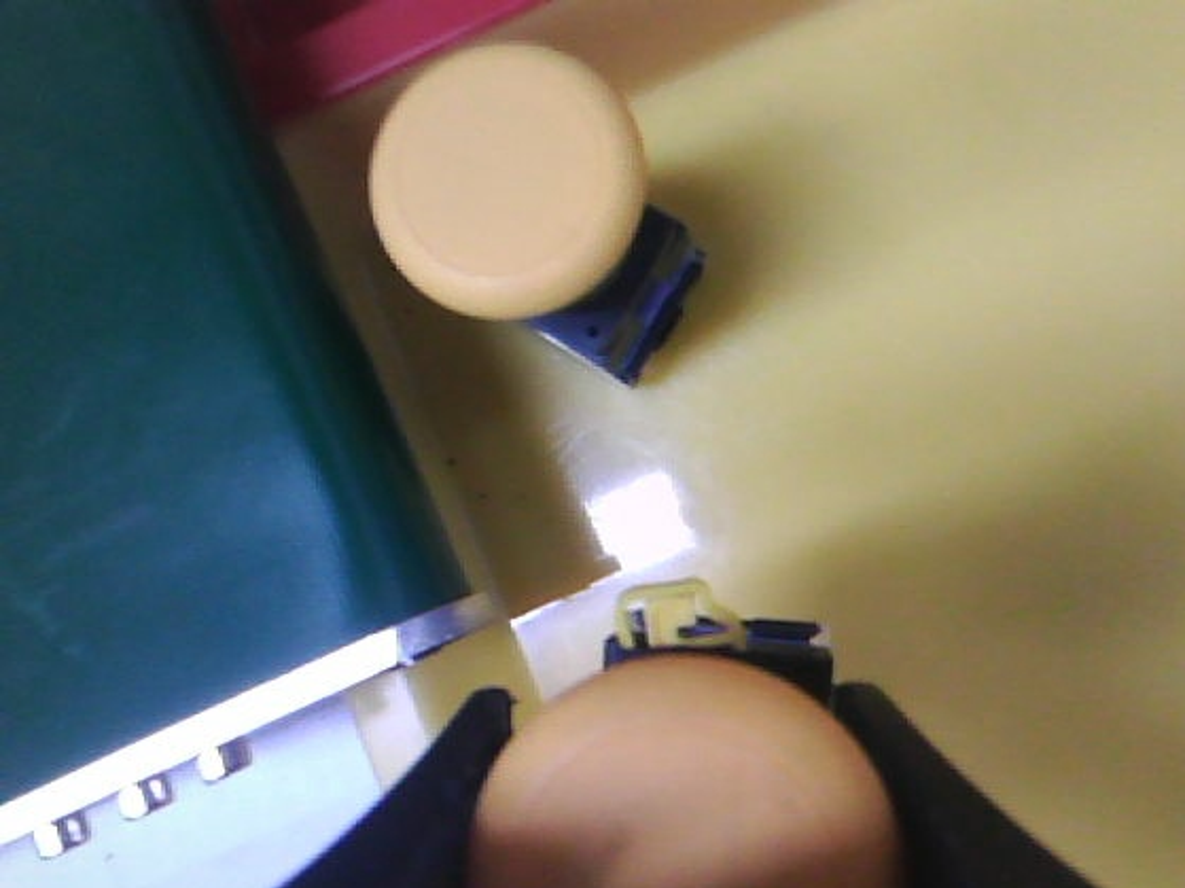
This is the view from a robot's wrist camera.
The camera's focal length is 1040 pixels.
The yellow button at pixel (505, 185) — depth?

It's 144 mm away.

Find the true width of the yellow button at pixel (505, 185).

roughly 39 mm

